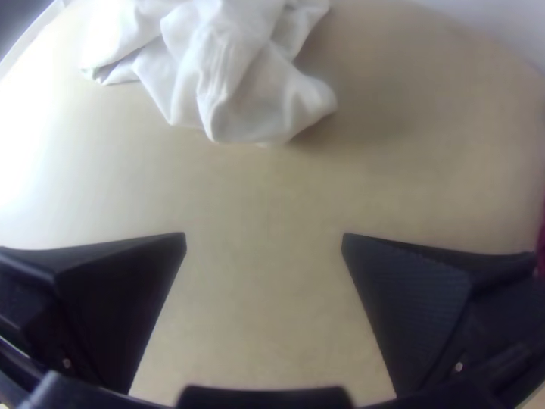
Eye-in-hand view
What's the camera's distance to the spot at pixel (466,142)?
A) 0.10 meters
B) 0.17 meters
B
What's the camera's distance to the spot at pixel (446,145)?
A) 0.25 meters
B) 0.17 meters
C) 0.35 meters
B
What's the camera's distance to the spot at pixel (398,281)?
A) 0.14 meters
B) 0.07 meters
B
What's the camera's distance to the spot at pixel (453,220)?
A) 0.10 meters
B) 0.16 meters
B
What's the camera's distance to the spot at pixel (381,170)?
A) 0.05 meters
B) 0.17 meters
C) 0.09 meters
B
What's the camera's distance to the spot at pixel (68,88)?
A) 0.49 meters
B) 0.25 meters
C) 0.35 meters
D) 0.17 meters
B
Work out how far the spot at pixel (369,91) is from the camera's viewpoint.
A) 0.98 meters
B) 0.57 meters
C) 0.19 meters
D) 0.33 meters
C
Kindly provide the distance between the spot at pixel (369,91) and the spot at pixel (446,145).
A) 0.08 meters
B) 0.12 meters
C) 0.05 meters
D) 0.19 meters
A
